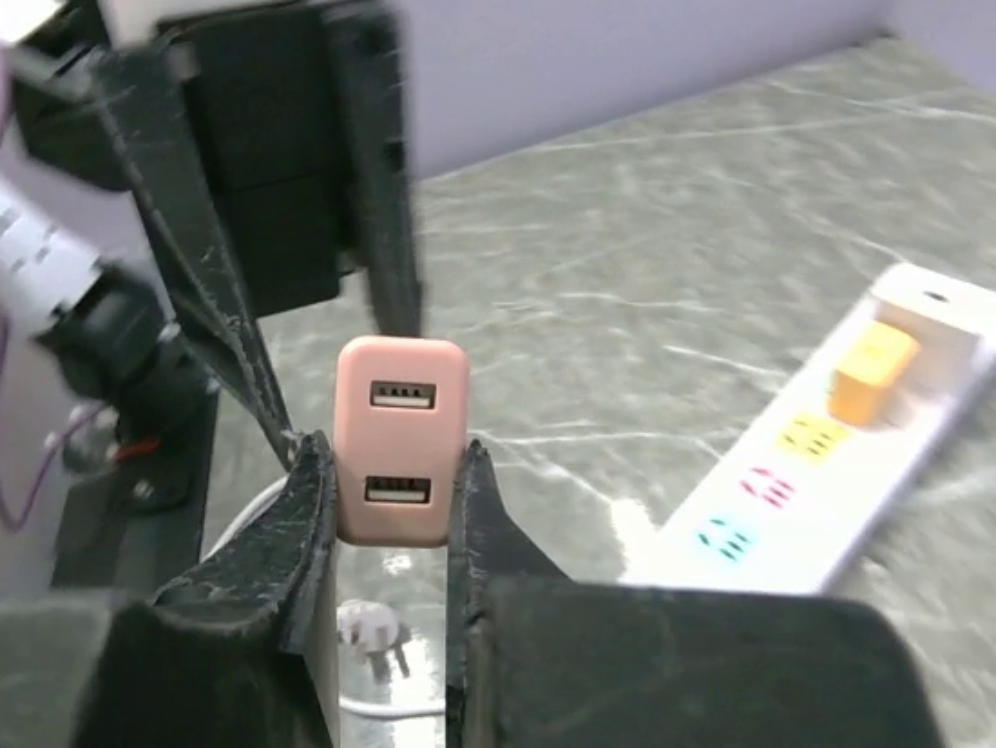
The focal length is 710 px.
### What depth direction, closer to the camera or farther from it, takes the pink socket to the white power strip?
A: closer
B: farther
B

### Which direction, right or left, gets the white power strip over to the pink socket?
A: left
B: right
A

### Which side of the image should the yellow plug move toward to become horizontally centred?
A: right
B: left
B

### Compared with the white power strip, is the yellow plug down or up in the picture?
A: down
B: up
B

